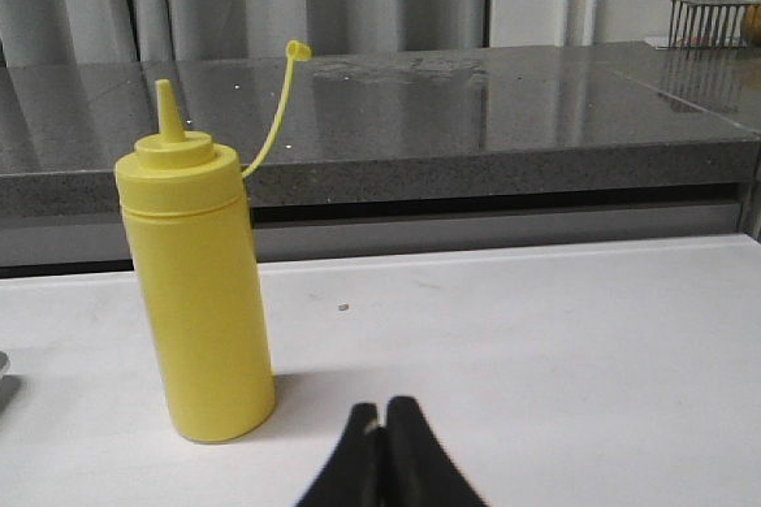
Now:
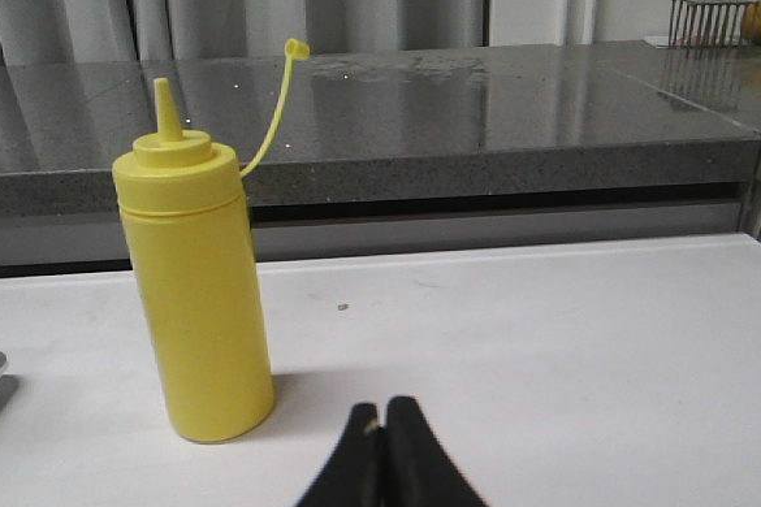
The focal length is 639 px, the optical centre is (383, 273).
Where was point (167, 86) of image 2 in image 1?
[168, 87]
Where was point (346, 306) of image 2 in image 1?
[347, 306]
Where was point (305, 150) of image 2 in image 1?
[305, 150]
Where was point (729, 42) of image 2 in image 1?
[729, 43]
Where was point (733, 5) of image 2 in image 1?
[732, 7]
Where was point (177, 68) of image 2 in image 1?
[178, 69]
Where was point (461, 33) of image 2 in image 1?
[461, 34]
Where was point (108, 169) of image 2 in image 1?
[110, 170]
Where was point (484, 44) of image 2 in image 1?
[485, 45]
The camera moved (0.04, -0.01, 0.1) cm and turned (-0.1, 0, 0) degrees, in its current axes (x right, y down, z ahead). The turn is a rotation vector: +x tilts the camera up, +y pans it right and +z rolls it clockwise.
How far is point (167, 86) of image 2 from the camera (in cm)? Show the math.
In image 1: (168, 87)
Lens distortion: small
With the camera's turn undone = (168, 87) rotated by (0.1, 0, 0) degrees = (168, 86)
Disparity in x = 168 - 167 = 1 px, too small to triangulate
Depth ~ 31.8 cm
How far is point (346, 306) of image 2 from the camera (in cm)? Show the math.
In image 1: (347, 306)
Lens distortion: small
With the camera's turn undone = (347, 306) rotated by (0.1, 0, 0) degrees = (347, 305)
Disparity in x = 347 - 346 = 1 px, too small to triangulate
Depth ~ 51.9 cm
